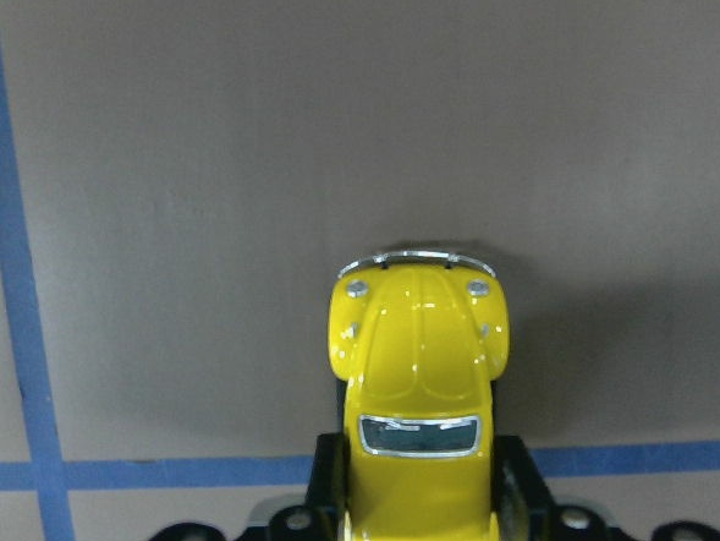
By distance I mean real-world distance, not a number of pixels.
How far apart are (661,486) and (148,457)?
0.161 meters

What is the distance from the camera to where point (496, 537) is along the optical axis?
0.144m

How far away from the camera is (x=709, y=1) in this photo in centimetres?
14.9

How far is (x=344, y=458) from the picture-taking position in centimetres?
14.4

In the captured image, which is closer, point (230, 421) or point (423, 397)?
point (423, 397)

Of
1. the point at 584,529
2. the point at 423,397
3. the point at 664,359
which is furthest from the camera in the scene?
the point at 664,359

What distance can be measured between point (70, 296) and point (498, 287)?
0.126 meters

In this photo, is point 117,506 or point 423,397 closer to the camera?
point 423,397

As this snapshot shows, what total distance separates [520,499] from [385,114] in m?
0.104

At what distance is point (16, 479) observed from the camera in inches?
7.32

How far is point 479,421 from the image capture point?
143mm

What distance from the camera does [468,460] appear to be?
0.463ft

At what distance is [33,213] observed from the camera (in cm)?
16.8

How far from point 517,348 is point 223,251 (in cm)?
9.2

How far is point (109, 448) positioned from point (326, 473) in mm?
85

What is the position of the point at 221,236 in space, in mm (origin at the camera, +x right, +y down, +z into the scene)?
(-40, -10, 167)

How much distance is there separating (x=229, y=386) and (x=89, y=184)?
72 mm

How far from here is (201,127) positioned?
0.161m

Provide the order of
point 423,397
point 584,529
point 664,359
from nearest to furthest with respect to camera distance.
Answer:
point 584,529
point 423,397
point 664,359

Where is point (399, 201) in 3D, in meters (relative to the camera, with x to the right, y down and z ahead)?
(0.011, -0.020, 0.162)

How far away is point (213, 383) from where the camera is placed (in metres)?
0.175

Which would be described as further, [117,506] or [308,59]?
[117,506]

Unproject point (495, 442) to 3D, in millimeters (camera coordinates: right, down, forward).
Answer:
(36, 45, 148)
